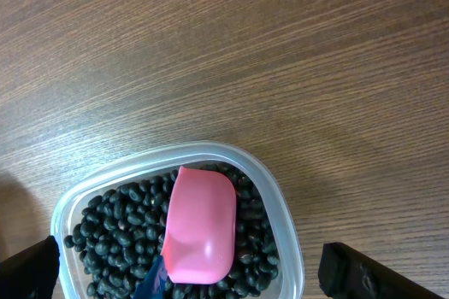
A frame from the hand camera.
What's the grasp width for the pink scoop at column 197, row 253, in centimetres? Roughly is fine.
The pink scoop at column 197, row 253: about 4 centimetres.
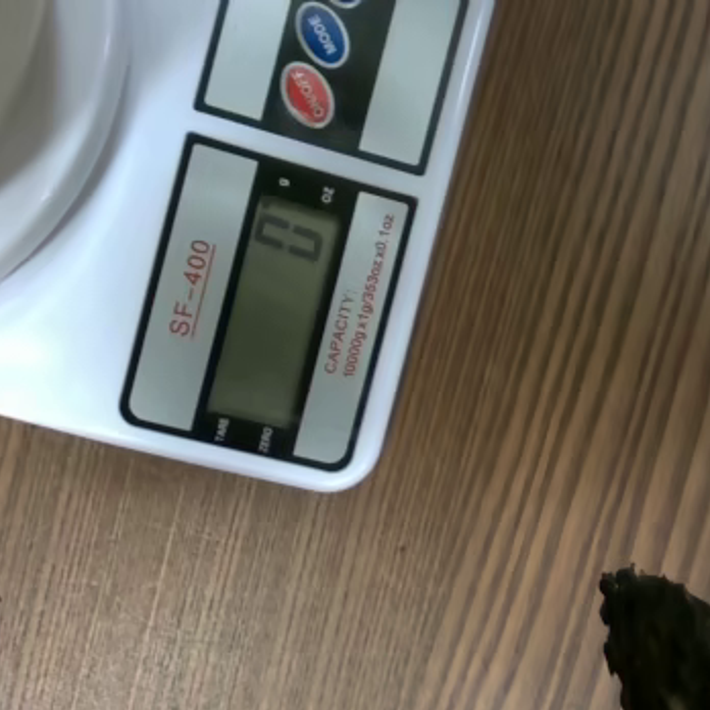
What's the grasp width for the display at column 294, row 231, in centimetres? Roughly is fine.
The display at column 294, row 231: about 2 centimetres.
